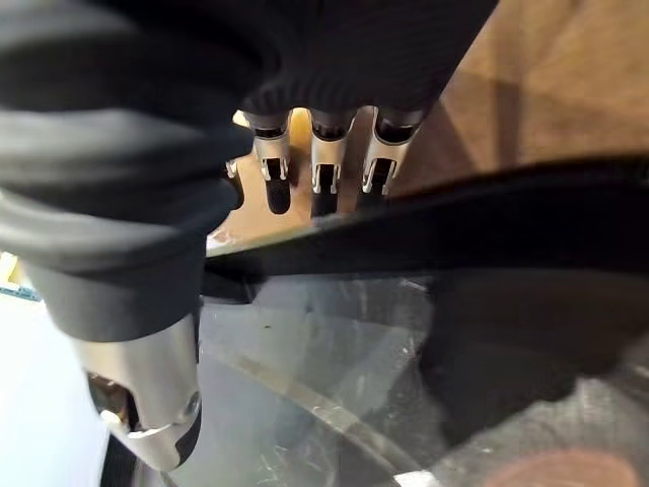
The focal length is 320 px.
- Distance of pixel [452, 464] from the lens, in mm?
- 71 millimeters
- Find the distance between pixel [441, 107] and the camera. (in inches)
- 4.4 inches
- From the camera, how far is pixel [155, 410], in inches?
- 2.7 inches
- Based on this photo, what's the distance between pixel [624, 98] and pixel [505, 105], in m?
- 0.028 meters
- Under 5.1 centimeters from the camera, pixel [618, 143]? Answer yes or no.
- no
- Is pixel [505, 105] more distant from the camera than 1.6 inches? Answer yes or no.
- yes
